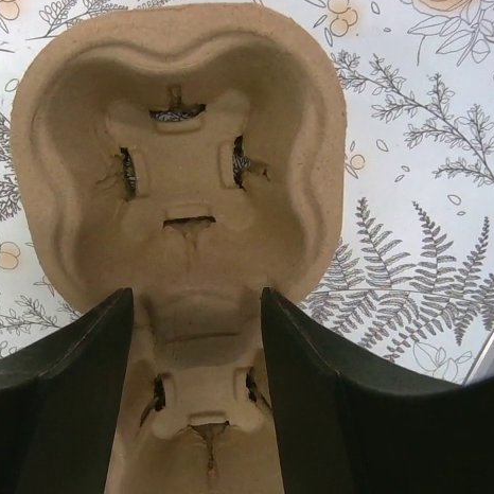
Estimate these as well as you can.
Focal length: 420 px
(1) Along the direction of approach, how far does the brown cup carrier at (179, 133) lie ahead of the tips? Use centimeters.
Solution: 6.0 centimeters.
